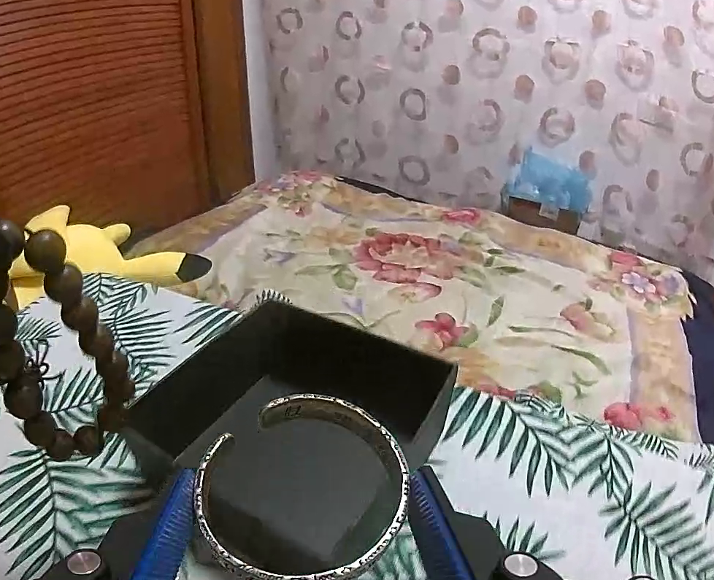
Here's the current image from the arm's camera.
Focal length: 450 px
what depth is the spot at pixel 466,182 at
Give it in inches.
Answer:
That's 78.6 inches.
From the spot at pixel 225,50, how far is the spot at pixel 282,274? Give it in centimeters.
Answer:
~157.1 centimeters
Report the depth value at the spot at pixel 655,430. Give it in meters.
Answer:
It's 0.620 meters away.
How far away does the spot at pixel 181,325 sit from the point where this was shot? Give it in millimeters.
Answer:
I'd say 354 millimeters.
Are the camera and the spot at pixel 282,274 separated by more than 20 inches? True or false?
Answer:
True.
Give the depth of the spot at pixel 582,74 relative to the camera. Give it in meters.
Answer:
Around 1.554 meters.
